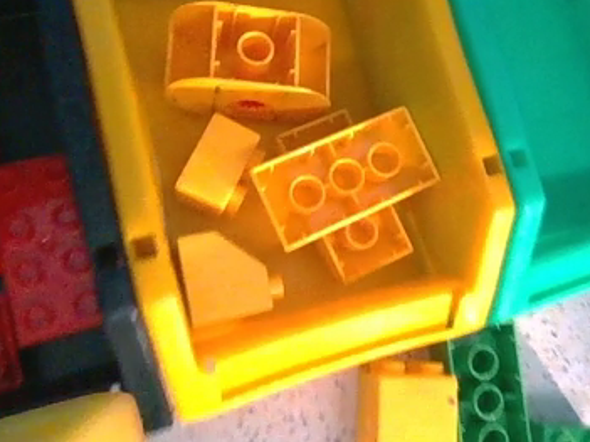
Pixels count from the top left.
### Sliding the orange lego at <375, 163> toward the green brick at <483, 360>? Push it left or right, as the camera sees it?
right

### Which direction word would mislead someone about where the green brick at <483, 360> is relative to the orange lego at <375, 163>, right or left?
left

